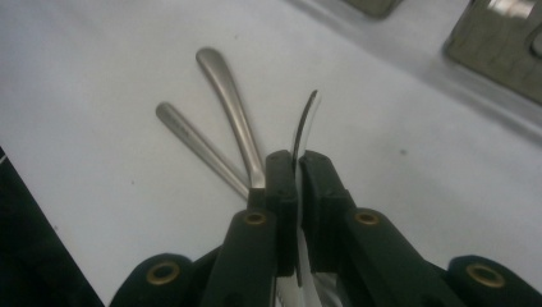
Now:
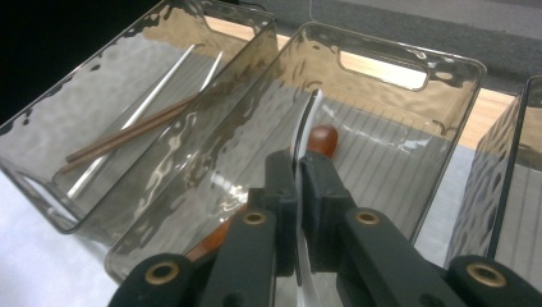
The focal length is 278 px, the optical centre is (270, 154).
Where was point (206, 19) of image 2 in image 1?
out of view
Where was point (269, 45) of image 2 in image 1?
out of view
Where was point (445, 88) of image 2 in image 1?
out of view
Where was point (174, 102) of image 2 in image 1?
out of view
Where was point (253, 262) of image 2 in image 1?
on the gripper
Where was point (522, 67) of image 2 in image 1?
out of view
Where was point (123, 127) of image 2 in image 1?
out of view
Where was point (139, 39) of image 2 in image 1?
out of view
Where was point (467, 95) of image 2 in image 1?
out of view
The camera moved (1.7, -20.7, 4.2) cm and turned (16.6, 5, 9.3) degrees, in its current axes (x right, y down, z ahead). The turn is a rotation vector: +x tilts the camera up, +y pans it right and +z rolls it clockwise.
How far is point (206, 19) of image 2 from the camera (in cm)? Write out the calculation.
Match in image 1: out of view, so can't triangulate
Depth ≈ 35.4 cm
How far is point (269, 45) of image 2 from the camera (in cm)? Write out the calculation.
Match in image 1: out of view, so can't triangulate
Depth ≈ 28.6 cm
